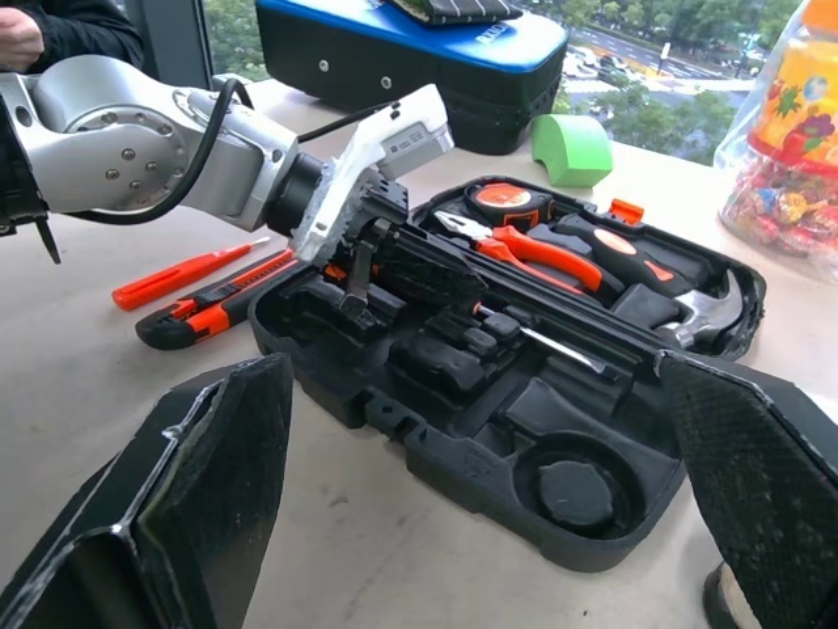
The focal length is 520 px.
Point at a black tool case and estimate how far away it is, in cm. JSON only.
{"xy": [473, 71], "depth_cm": 49.9}
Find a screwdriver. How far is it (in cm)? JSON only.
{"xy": [178, 275], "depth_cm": 34.4}
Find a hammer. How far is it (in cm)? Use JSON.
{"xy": [711, 315], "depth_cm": 32.8}
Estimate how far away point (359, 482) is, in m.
0.245
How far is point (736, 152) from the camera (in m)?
0.443
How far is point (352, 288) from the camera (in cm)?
27.8
